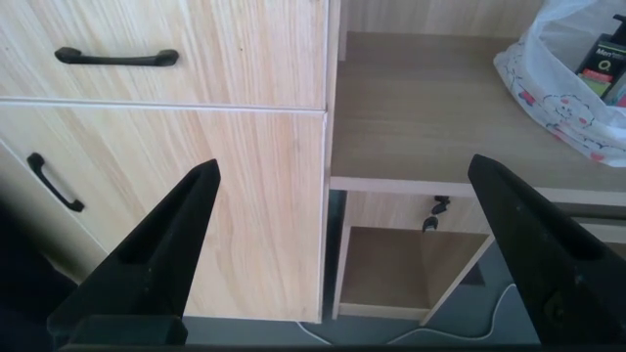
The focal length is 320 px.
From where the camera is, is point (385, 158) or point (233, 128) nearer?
point (233, 128)

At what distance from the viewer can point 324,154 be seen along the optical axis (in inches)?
16.77

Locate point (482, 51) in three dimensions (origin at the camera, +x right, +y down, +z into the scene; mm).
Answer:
(361, -297, 680)

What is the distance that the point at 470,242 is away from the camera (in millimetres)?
666

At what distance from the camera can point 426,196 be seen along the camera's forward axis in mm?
492

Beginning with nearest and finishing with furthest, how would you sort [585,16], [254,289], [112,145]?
1. [112,145]
2. [585,16]
3. [254,289]

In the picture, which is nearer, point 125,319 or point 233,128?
point 125,319

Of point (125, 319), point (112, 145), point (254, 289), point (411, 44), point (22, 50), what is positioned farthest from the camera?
point (254, 289)

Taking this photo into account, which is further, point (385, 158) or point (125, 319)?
point (385, 158)

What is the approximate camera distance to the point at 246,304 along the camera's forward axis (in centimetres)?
85.1

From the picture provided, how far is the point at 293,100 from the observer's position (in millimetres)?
365

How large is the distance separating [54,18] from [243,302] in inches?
27.95

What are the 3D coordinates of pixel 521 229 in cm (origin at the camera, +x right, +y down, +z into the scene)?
(6.1, 1.2, 9.5)

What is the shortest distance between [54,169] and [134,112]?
0.671 ft

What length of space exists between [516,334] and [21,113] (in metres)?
1.273

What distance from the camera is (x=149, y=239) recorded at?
0.090m

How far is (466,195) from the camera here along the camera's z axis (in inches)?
18.18

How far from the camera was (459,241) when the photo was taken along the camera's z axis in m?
0.729

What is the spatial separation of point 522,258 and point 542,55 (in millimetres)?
557

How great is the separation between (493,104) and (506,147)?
11.0 cm

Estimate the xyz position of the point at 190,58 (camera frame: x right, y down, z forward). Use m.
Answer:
(-0.129, -0.137, 0.332)

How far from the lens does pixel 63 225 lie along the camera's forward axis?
2.004 feet

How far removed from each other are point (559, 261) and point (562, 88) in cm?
53.1
